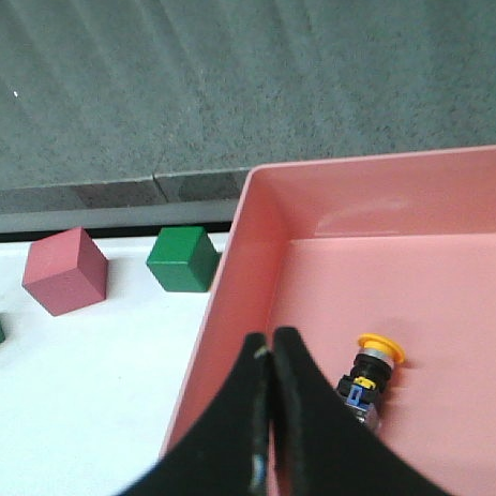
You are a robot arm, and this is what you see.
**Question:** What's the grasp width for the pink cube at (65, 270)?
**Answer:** 0.089 m.

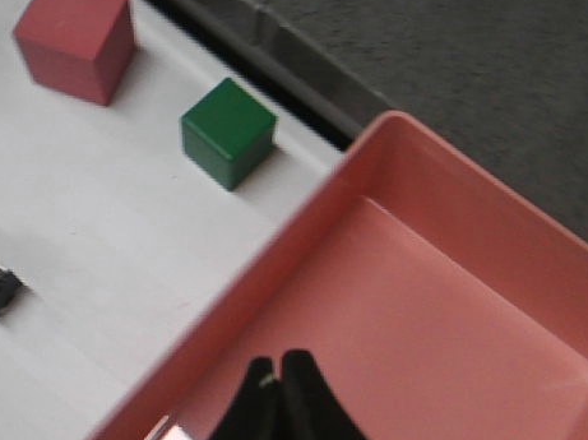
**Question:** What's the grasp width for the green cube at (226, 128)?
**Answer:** 0.062 m.

